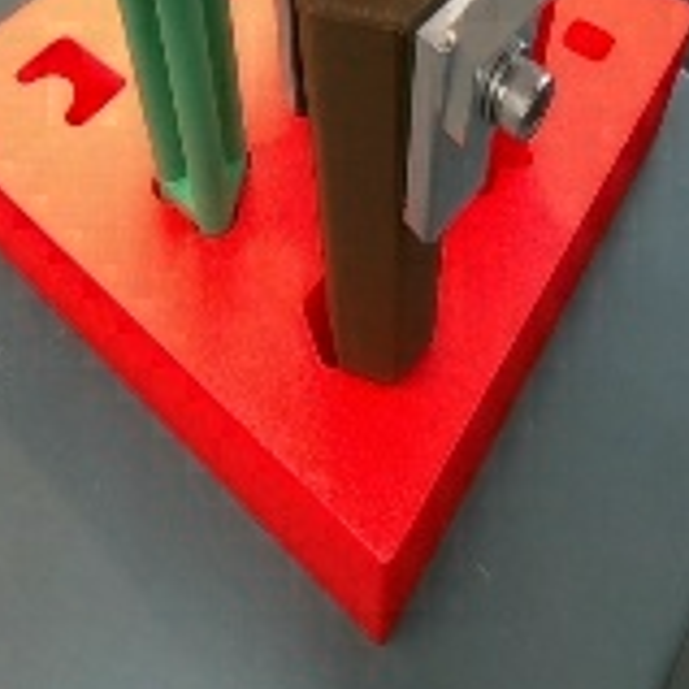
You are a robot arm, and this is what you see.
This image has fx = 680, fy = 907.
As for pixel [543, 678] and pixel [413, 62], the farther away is pixel [543, 678].
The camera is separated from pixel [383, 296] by seventeen centimetres.
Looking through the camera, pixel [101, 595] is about twenty-two centimetres away.
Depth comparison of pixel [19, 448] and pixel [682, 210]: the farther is pixel [682, 210].
